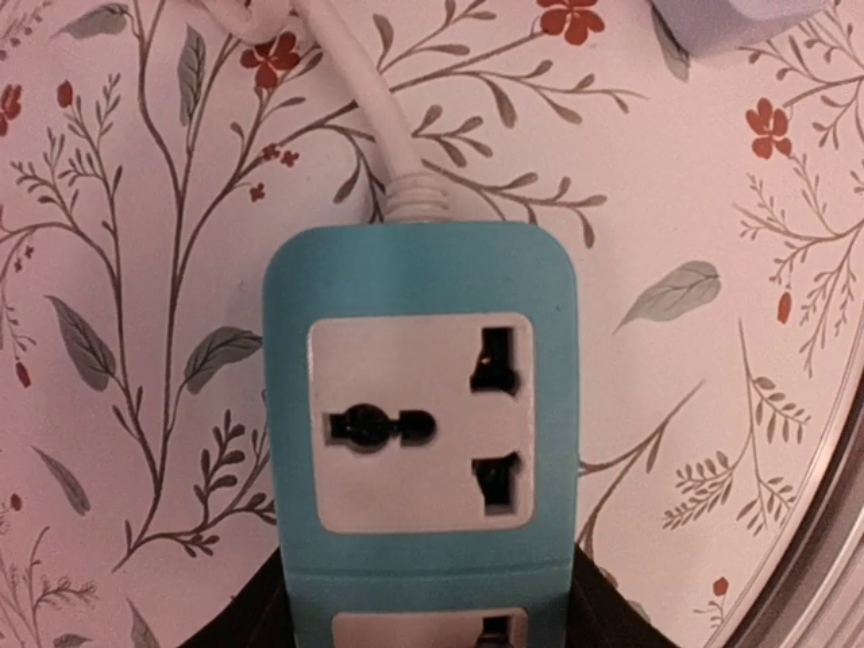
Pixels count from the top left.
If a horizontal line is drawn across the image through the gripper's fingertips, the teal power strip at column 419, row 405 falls above it.
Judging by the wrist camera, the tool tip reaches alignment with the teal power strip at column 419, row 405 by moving up.
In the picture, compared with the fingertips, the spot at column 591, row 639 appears lower.
